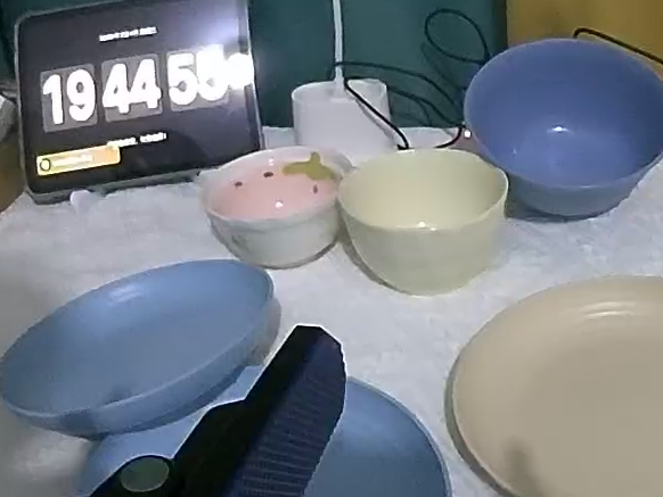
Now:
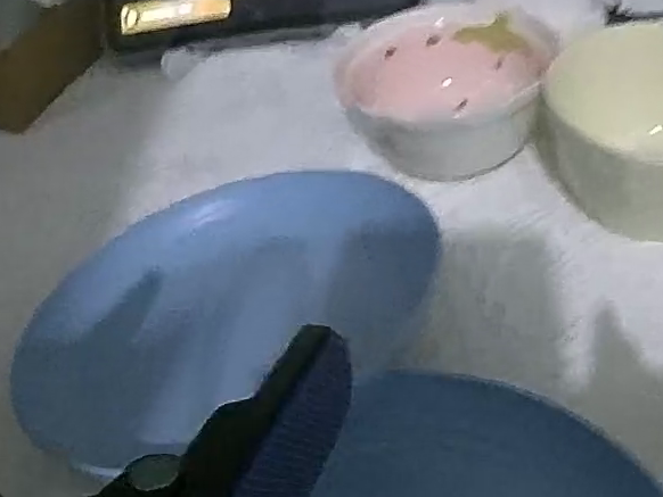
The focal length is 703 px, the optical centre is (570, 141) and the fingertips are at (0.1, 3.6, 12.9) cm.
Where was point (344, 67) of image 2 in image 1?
[206, 195]
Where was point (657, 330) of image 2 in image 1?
[425, 347]
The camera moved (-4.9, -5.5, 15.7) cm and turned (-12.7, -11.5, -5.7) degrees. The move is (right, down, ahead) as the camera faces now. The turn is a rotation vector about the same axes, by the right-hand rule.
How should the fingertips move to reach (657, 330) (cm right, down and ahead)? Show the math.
In image 1: (425, 347)
Lens distortion: small
Corrected for the turn = (425, 347) rotated by (12.7, 11.5, 5.7) degrees = (560, 175)
Disparity in y = 175 - 330 = -155 px
Pixels from centre = 175 - 141 = 34 px
Depth = (focal length * move down - pixels from centre * move ahead) / disparity = (703 * (-5.5) - 34 * 15.7) / (-155) = (-3866.5 - 533.8) / (-155) = -4400.3 / (-155) = 28.4 cm
Right of the camera ~ 3.6 cm
Down from the camera ~ 7.9 cm
From the fingertips = (right, down, depth) - fingertips = (3.6, 7.9, 28.4) - (0.1, 3.6, 12.9) = (3.5, 4.3, 15.5) cm
If I closed now, would that point be between the fingertips? no
